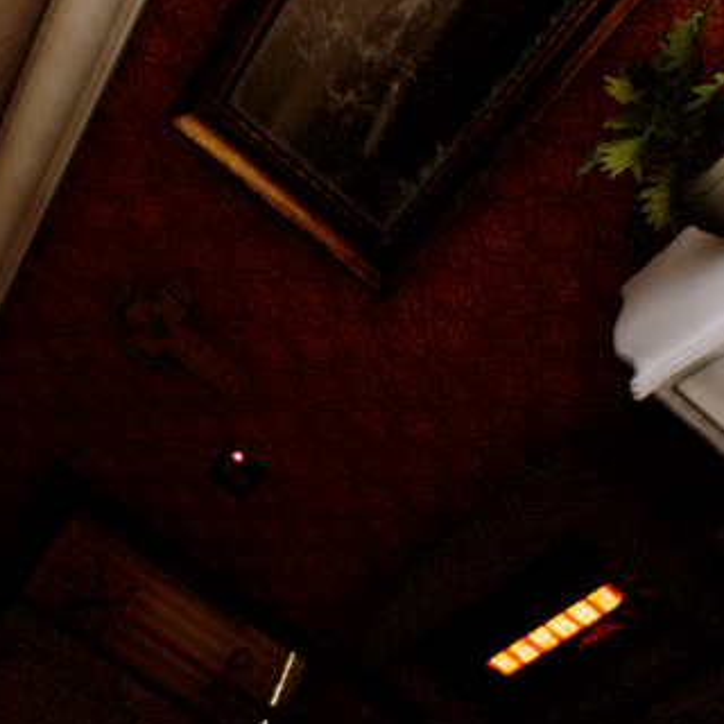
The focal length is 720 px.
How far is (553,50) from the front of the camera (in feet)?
7.21

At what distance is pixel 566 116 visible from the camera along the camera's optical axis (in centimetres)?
231

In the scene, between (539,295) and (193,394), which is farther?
(193,394)

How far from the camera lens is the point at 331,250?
2.62 m

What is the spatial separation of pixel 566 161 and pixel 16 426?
8.94 ft

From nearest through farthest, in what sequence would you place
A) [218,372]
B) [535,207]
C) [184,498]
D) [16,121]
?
[535,207]
[16,121]
[218,372]
[184,498]

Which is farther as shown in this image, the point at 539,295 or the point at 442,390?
the point at 442,390

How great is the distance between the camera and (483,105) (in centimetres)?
233

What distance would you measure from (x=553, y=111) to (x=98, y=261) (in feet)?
5.94

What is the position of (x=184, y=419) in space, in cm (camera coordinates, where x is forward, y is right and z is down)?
(321, -78, 27)

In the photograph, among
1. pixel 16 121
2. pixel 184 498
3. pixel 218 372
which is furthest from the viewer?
pixel 184 498

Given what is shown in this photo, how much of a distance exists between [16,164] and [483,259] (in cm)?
174

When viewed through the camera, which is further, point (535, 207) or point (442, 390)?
point (442, 390)

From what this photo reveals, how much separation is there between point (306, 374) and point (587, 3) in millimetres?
1611

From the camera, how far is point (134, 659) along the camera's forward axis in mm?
5465

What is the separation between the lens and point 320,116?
2473 mm

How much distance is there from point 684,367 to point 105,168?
7.02 feet

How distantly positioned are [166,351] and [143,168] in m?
0.75

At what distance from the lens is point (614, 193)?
7.78 feet

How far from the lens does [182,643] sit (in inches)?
228

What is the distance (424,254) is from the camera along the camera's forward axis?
2.54 m

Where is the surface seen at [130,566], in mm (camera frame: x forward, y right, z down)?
(6001, -1939, 1731)

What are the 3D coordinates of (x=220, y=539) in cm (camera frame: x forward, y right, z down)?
(350, -69, 88)
